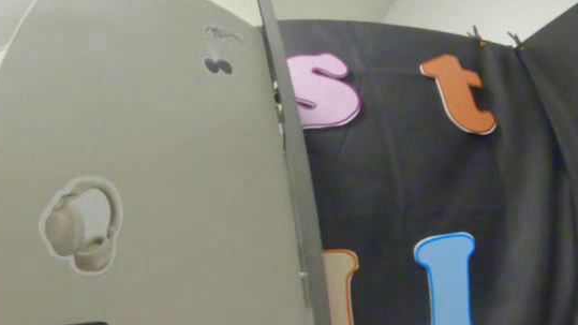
lens-to-pixel x=498, y=180 distance: 72 centimeters
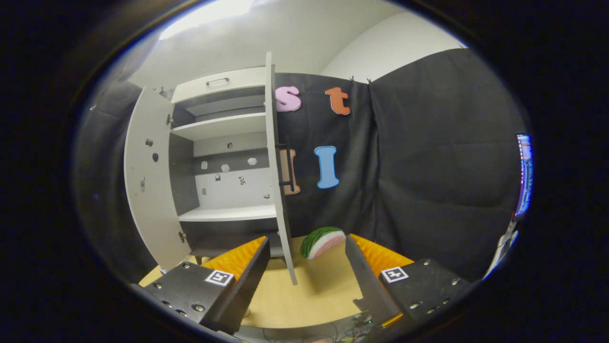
lens-to-pixel x=361, y=198 distance: 106 centimeters
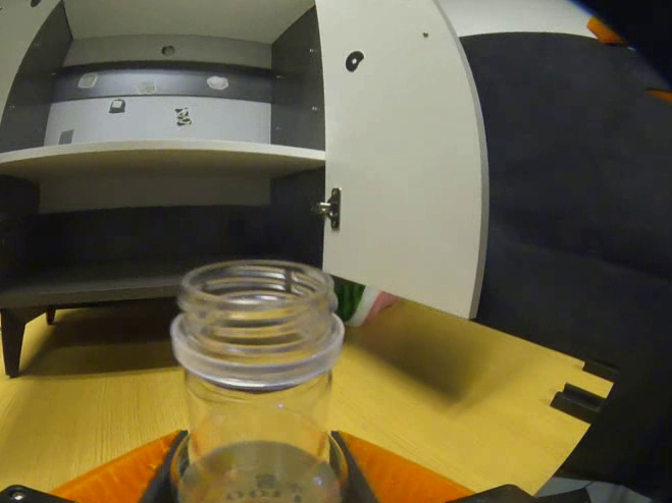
lens-to-pixel x=298, y=87 distance: 55 centimeters
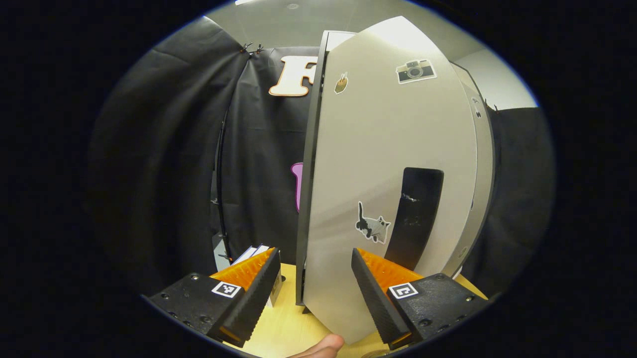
lens-to-pixel x=322, y=171 distance: 27 centimeters
